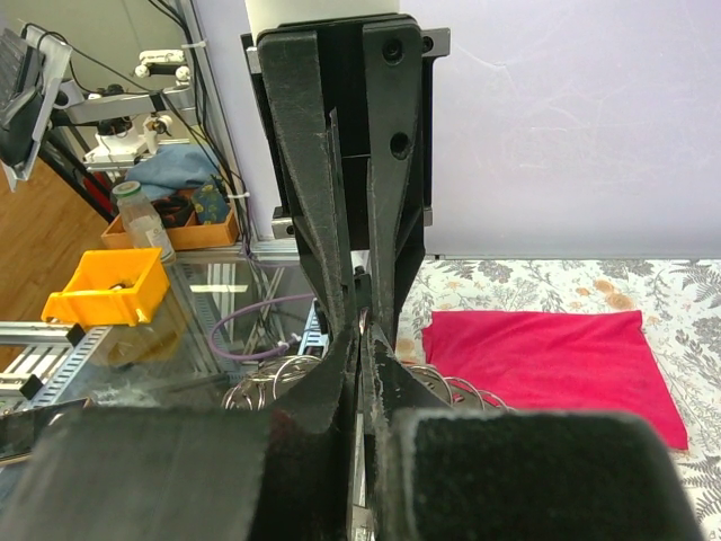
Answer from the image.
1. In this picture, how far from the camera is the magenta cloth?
The camera is 59.3 cm from the magenta cloth.
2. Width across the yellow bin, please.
Just about 16.7 cm.
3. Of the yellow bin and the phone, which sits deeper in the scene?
That's the yellow bin.
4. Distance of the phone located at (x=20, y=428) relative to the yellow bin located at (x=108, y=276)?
roughly 29.9 cm
